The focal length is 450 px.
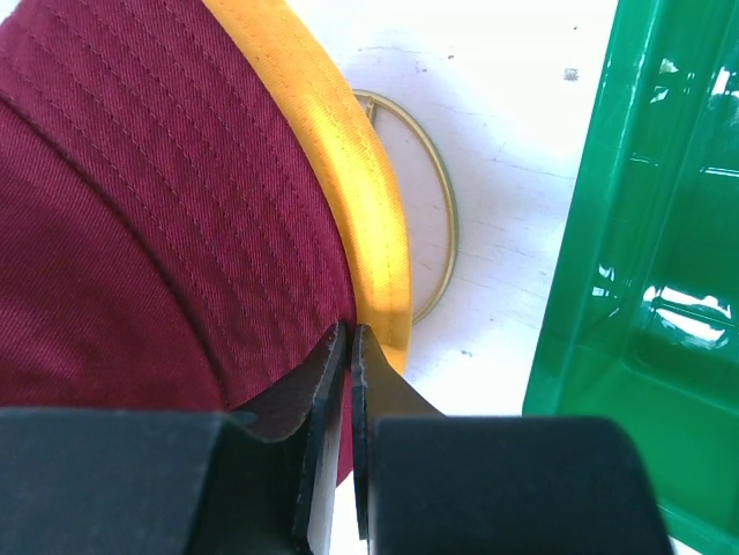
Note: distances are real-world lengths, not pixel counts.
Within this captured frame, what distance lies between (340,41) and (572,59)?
0.128 m

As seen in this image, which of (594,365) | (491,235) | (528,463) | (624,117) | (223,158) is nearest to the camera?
(528,463)

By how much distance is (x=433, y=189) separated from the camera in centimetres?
23.1

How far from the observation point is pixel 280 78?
0.409ft

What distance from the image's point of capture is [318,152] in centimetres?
13.2

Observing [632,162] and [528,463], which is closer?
[528,463]

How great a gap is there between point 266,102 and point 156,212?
1.81 inches

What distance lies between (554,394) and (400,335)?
54 millimetres

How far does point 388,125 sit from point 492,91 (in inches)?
2.40

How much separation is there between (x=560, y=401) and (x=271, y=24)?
0.145m

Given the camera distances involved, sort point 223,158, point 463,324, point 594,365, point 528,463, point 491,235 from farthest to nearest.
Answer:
point 463,324 > point 491,235 > point 594,365 > point 223,158 > point 528,463

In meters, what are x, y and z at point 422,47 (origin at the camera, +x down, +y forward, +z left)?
(-0.112, 0.213, -0.025)

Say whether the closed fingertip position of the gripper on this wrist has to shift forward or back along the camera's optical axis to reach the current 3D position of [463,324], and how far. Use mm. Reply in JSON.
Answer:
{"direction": "forward", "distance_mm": 93}

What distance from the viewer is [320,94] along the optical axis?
0.421ft

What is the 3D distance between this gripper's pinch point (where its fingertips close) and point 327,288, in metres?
0.017

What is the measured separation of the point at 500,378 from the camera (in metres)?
0.236

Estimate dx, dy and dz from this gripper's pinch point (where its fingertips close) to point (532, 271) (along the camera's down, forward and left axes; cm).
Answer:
(-2.3, 5.7, -8.1)

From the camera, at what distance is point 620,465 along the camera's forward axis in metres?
0.033

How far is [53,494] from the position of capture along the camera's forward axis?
0.101 feet

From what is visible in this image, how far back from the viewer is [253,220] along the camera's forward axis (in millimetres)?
141

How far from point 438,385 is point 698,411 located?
0.131 meters

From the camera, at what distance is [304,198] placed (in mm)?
139

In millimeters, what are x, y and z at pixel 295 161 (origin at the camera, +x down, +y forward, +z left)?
(-37, 136, 23)

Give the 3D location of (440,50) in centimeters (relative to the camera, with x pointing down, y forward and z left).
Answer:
(-10.8, 20.7, -3.3)

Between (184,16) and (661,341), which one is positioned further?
(661,341)

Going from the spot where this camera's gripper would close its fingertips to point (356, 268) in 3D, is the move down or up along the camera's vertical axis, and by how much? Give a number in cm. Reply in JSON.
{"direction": "up", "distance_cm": 2.1}

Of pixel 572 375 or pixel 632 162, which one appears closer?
pixel 632 162
